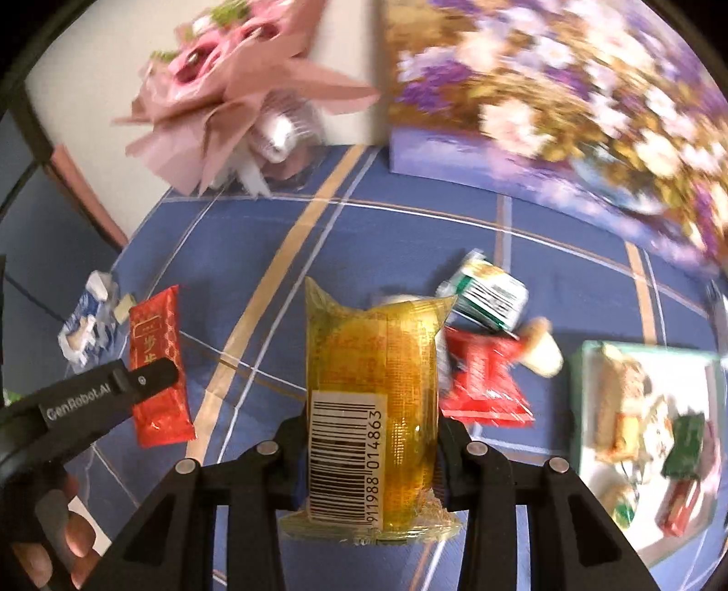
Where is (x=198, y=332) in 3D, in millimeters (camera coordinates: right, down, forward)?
(-184, 37, 272)

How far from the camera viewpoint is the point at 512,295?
218mm

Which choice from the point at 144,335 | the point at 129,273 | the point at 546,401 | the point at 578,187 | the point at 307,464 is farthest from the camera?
the point at 129,273

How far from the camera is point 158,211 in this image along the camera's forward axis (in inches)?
17.38

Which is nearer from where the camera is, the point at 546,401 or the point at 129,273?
the point at 546,401

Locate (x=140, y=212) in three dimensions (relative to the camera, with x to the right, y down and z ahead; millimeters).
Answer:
(-475, -191, 440)

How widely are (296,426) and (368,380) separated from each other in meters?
0.030

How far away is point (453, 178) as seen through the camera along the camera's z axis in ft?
1.100

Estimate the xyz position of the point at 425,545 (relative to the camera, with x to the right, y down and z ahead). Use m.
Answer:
(0.046, 0.186, 0.145)

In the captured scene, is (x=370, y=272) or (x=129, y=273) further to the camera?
(x=129, y=273)

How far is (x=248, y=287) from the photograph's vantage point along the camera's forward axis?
0.292m

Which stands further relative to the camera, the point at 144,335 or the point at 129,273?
the point at 129,273

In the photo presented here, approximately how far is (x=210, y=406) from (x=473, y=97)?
43.0cm

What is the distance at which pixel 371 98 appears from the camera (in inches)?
9.05

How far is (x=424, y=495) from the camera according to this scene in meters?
0.075

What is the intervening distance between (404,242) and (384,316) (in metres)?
0.209

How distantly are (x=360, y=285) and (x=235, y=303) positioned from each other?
5.40 inches

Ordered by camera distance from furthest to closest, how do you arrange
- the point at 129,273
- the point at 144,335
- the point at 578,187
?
the point at 129,273, the point at 578,187, the point at 144,335

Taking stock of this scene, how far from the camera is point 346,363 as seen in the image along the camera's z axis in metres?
0.092

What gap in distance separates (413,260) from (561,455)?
234 millimetres

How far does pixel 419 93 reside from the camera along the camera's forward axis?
0.267 m

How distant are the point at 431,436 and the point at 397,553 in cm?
15.8

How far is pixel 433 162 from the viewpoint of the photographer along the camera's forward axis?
330mm
